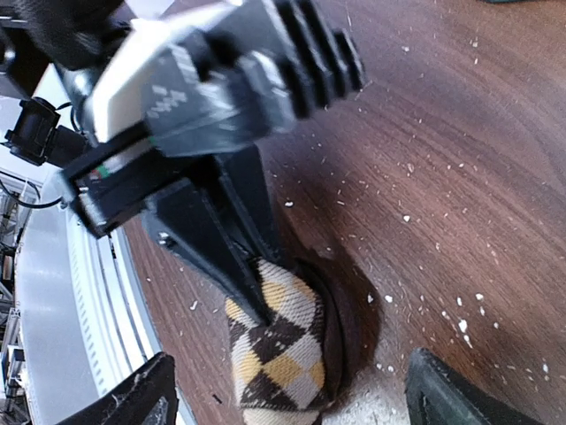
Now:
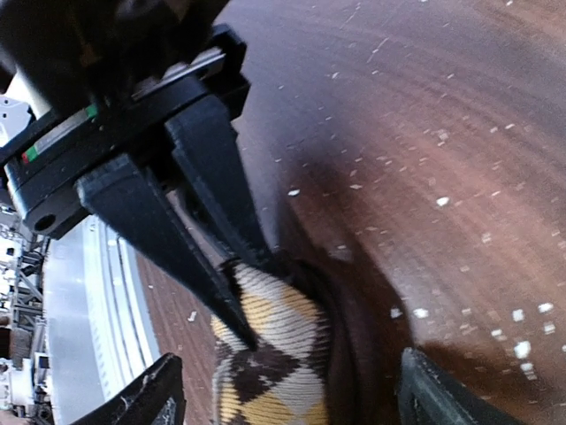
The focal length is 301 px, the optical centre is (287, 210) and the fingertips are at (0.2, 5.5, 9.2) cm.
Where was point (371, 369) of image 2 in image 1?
[354, 338]
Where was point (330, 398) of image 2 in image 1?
[325, 358]
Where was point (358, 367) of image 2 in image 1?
[345, 336]
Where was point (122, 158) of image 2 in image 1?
[184, 180]
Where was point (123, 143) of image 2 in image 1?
[184, 169]
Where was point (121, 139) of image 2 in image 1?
[182, 165]
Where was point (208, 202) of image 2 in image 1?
[242, 214]
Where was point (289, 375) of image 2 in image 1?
[298, 340]
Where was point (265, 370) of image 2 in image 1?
[280, 338]
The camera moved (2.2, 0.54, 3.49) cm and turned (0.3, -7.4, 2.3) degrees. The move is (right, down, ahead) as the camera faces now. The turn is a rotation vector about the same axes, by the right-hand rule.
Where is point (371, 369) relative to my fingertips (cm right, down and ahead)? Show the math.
In image 1: (354, 338)
Lens distortion: too large to triangulate
Estimated depth ≈ 9.3 cm
Right of the camera ≈ 3.0 cm
Down from the camera ≈ 5.6 cm
From the fingertips = (right, down, depth) - fingertips = (3.0, 5.6, 9.3) - (0.2, 5.5, 9.2) = (2.8, 0.1, 0.1) cm
Between the fingers? maybe
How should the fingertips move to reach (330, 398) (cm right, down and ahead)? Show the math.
In image 1: (325, 358)
Lens distortion: noticeable, but triangulation still works here
Corrected for the turn = (325, 358) rotated by (-0.3, 7.4, -2.3) degrees = (372, 361)
Disparity in x = 372 - 330 = 42 px
Pixels from centre = 372 - 287 = 85 px
Depth = (focal length · move right - pixels from centre · move ahead) / disparity = (301 · 2.2 - 85 · 3.49) / 42 = (662.2 - 296.65) / 42 = 365.55 / 42 = 8.7 cm
Right of the camera ≈ 1.5 cm
Down from the camera ≈ 6.3 cm
From the fingertips = (right, down, depth) - fingertips = (1.5, 6.3, 8.7) - (0.2, 5.5, 9.2) = (1.3, 0.8, -0.5) cm
Between the fingers? yes
